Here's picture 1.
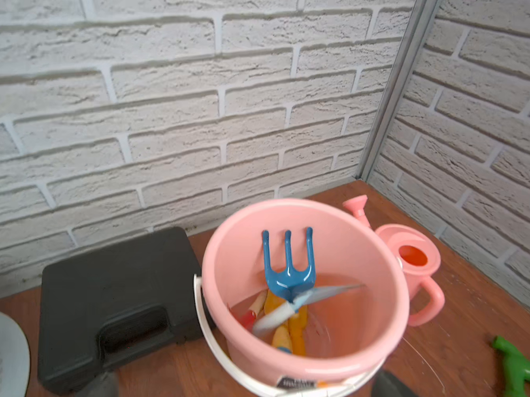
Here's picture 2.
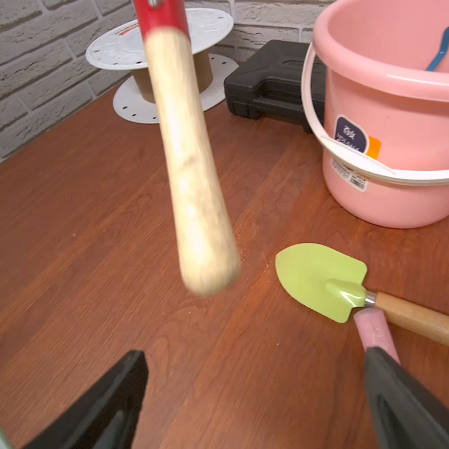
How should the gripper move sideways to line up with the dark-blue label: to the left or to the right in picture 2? right
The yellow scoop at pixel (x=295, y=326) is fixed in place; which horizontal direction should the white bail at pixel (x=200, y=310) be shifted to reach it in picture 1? right
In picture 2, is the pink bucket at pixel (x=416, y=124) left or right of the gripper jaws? right
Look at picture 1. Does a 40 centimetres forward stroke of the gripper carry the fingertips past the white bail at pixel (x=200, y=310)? yes
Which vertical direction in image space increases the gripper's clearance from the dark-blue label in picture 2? down
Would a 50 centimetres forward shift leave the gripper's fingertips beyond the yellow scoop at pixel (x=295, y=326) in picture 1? yes
